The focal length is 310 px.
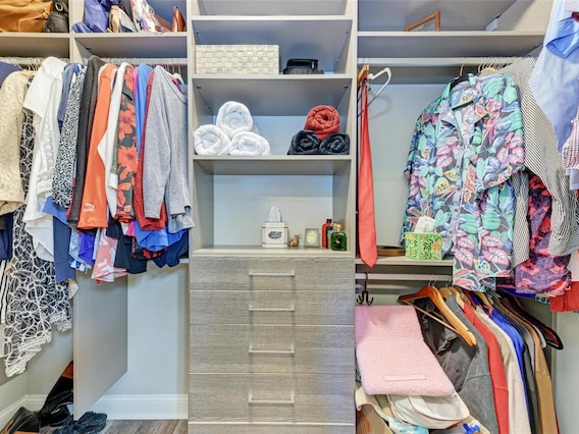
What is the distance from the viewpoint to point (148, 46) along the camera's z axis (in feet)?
4.43

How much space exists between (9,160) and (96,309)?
0.70 metres

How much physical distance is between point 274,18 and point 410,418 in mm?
1574

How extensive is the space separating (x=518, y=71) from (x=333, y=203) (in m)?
0.92

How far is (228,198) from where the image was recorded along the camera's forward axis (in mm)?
1690

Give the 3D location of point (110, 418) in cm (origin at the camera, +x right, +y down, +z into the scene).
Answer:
(-99, 111, 170)

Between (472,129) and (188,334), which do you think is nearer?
(472,129)

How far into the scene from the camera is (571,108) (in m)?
0.81

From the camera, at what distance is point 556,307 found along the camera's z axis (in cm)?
109

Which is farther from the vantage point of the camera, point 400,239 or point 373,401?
point 400,239

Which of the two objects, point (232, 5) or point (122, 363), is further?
point (122, 363)

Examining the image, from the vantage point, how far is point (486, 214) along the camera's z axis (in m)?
1.10

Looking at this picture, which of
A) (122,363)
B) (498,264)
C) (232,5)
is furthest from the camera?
(122,363)

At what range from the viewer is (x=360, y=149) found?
1.32m

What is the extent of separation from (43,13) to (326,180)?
57.3 inches

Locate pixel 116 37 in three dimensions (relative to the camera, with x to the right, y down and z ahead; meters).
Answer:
(-0.71, -0.73, 1.26)

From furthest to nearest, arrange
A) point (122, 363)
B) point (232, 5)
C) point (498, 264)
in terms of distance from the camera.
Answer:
1. point (122, 363)
2. point (232, 5)
3. point (498, 264)

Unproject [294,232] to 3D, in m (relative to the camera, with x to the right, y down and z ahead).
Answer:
(0.02, 0.09, 1.69)

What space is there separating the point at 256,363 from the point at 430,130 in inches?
50.7

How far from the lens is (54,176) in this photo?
1.05 m

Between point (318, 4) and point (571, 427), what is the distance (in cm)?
201

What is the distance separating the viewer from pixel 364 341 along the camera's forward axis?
1274 millimetres

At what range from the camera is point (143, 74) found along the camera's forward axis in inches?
44.6
